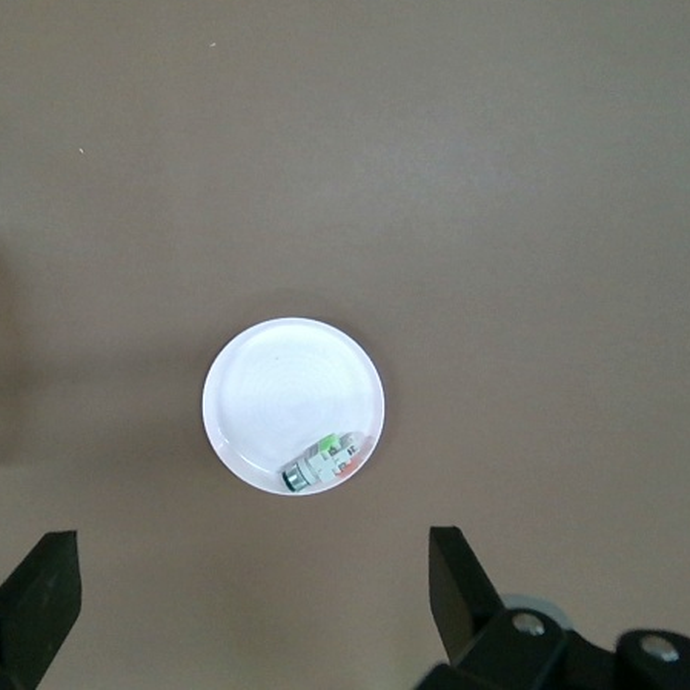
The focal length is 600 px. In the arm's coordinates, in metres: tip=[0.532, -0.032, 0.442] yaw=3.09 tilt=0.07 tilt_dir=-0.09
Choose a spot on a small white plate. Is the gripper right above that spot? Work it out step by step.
Small white plate: at (292, 383)
Going straight down, the gripper lands at: (310, 333)
Gap right in the image ≈ -0.018 m
Gap up in the image ≈ -0.053 m
Image right, in the arm's axes = (cos(yaw), sin(yaw)) = (cos(3.09), sin(3.09)) = (-0.999, 0.052)
Image up, in the arm's axes = (-sin(yaw), cos(yaw)) = (-0.052, -0.999)
Move = gap right × image right + gap up × image up = -0.018 × (-0.999, 0.052) + (-0.053) × (-0.052, -0.999) = (0.021, 0.052) m
Goal = tip + move = (0.532, -0.032) + (0.021, 0.052) = (0.553, 0.020) m
Distance to move = √(0.021² + 0.052²) = 0.056 m
Lined up (within 0.02 m)? 0.056 ≥ 0.02, so no
